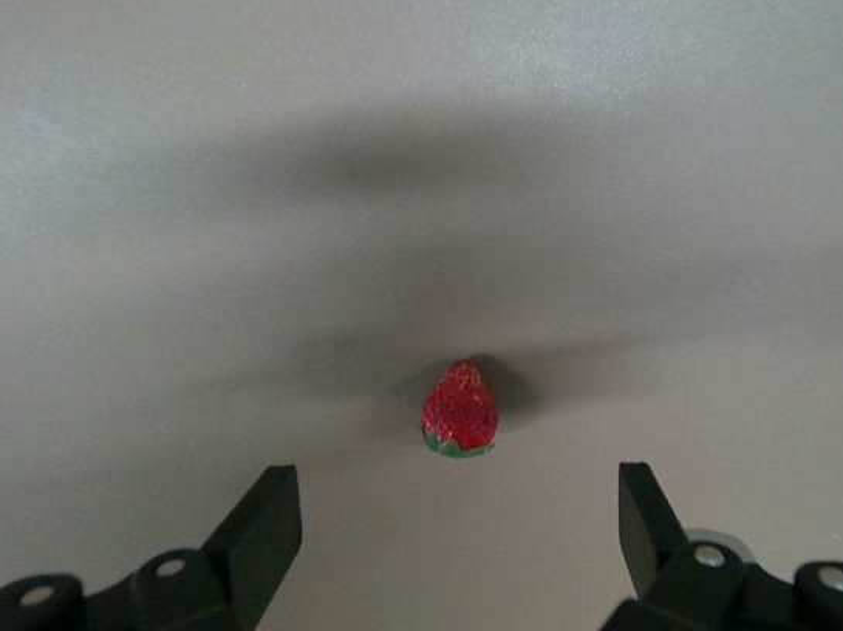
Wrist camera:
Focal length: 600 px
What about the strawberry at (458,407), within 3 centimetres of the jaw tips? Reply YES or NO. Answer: NO
